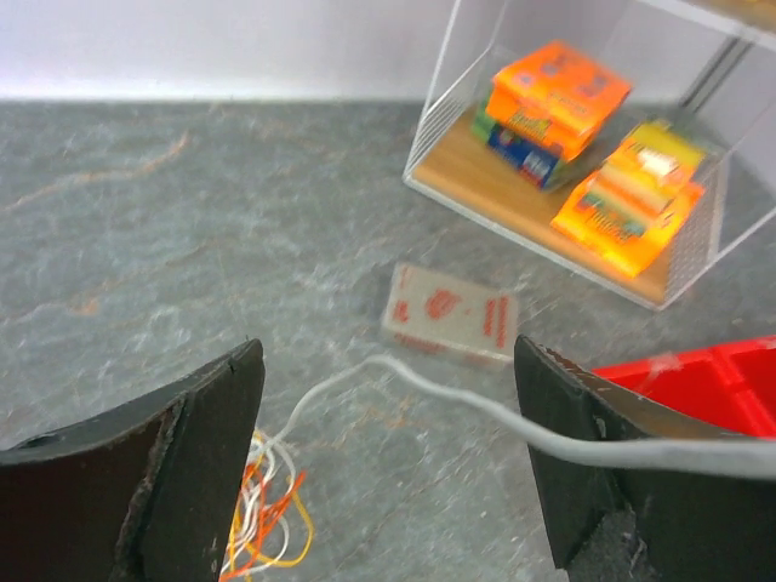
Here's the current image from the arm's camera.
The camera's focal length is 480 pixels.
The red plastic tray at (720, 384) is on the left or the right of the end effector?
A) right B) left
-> A)
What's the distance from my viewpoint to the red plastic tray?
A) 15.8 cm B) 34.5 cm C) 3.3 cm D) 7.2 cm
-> B)
